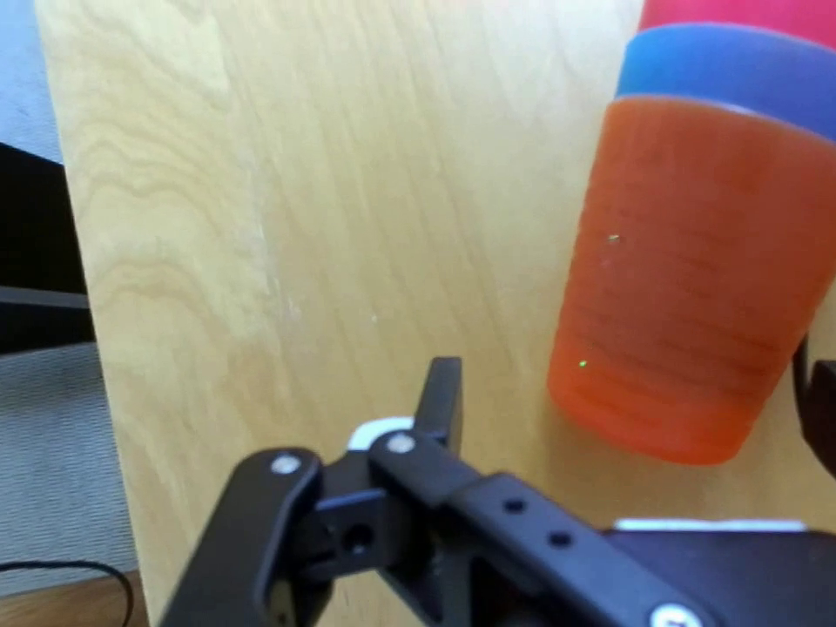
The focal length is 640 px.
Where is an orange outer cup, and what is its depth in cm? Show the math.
Location: (731, 198)
Edge pixels: (666, 459), (752, 115)
Span in pixels = sqrt((752 - 666)^2 + (459 - 115)^2) = 355 px
Physical span ≈ 8.5 cm
Depth = focal length * physical span / span in pixels = 640 * 8.5 / 355 = 15.3 cm
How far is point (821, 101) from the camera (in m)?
0.135
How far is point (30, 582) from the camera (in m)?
0.949
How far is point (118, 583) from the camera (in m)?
0.943
